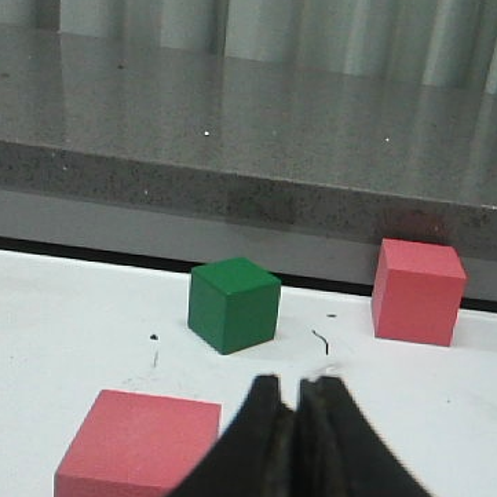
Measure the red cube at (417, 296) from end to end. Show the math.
True span: about 8.0 cm
Endpoints: (411, 340), (425, 243)
Span in pixels = sqrt((425 - 411)^2 + (340 - 243)^2) = 98 px
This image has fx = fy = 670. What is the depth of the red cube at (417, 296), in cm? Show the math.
Distance from the camera = focal length * true span / span in pixels = 670 * 8.0 / 98 = 54.7 cm
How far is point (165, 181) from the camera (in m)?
0.56
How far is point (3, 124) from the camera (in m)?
0.59
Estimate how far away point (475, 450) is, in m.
0.42
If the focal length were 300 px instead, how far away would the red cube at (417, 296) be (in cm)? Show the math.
Distance from the camera = focal length * true span / span in pixels = 300 * 8.0 / 98 = 24.5 cm
